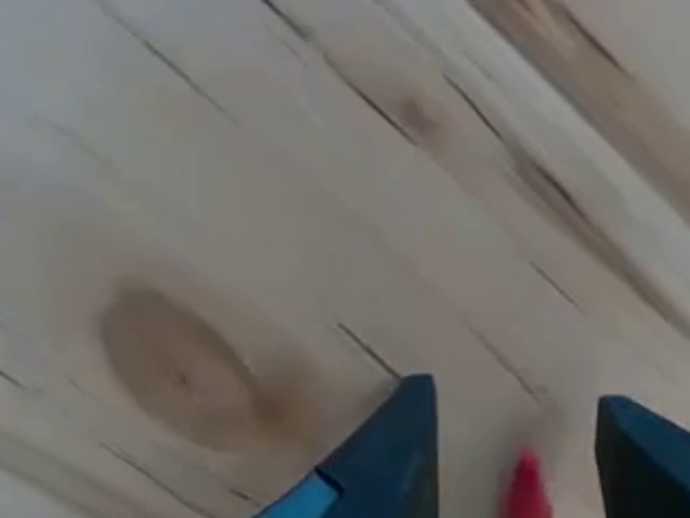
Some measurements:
the point at (x=69, y=348) depth from viewpoint	0.097 m.
estimated depth of the point at (x=158, y=439)	0.101 m.
estimated depth of the point at (x=235, y=71)	0.085 m.
the point at (x=178, y=485) camera range	0.104 m.
